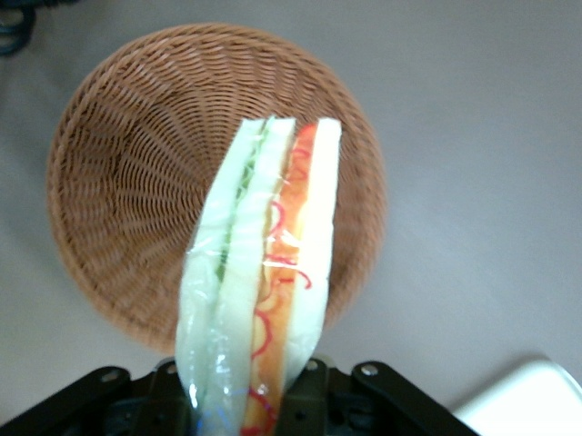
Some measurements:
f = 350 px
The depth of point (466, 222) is 14 in.
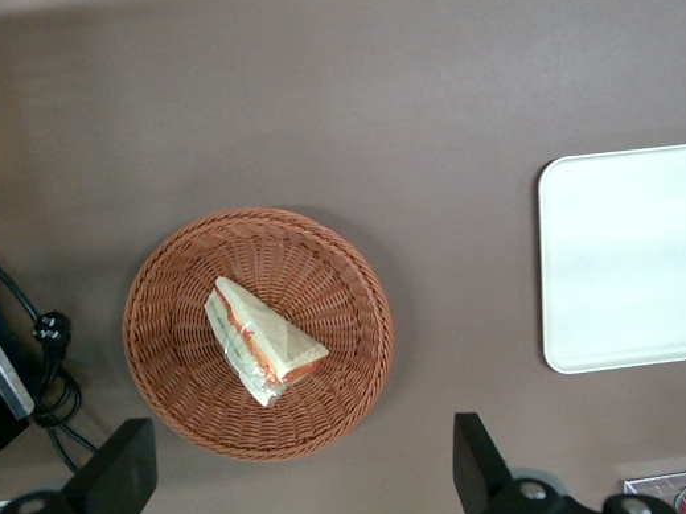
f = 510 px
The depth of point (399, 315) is 24 in.
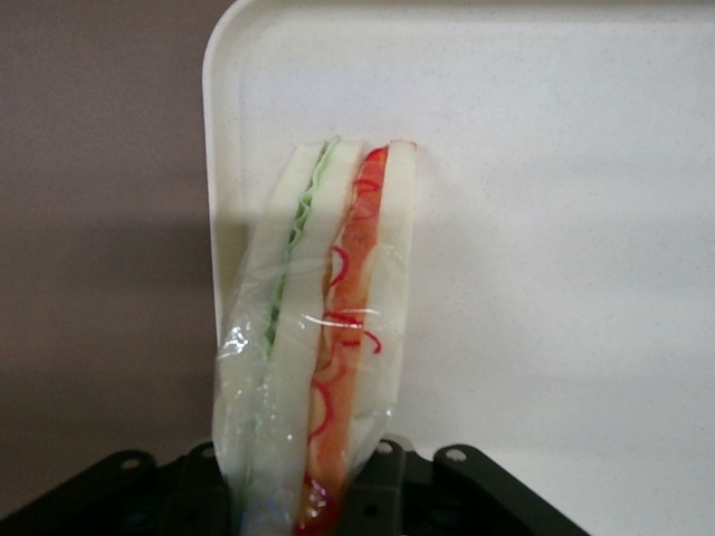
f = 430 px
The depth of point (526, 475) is 8 in.
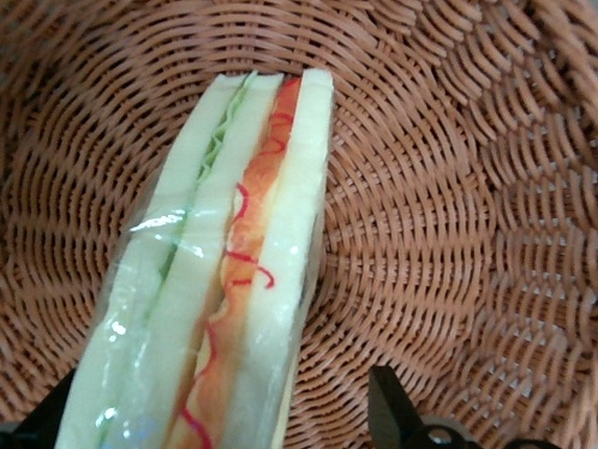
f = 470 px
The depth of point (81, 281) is 8 in.
